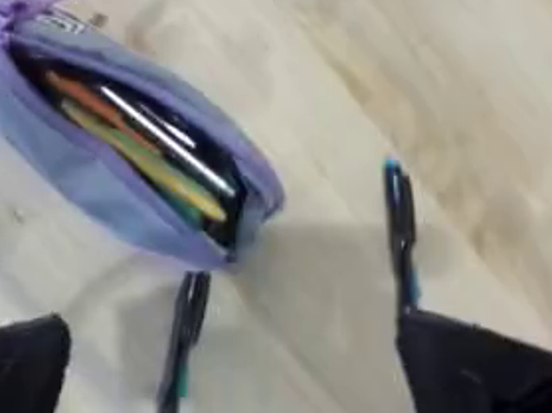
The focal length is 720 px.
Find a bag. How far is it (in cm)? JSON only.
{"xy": [186, 208], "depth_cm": 40.6}
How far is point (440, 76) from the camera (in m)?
0.459
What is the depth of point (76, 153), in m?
0.367
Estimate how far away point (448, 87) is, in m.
0.460
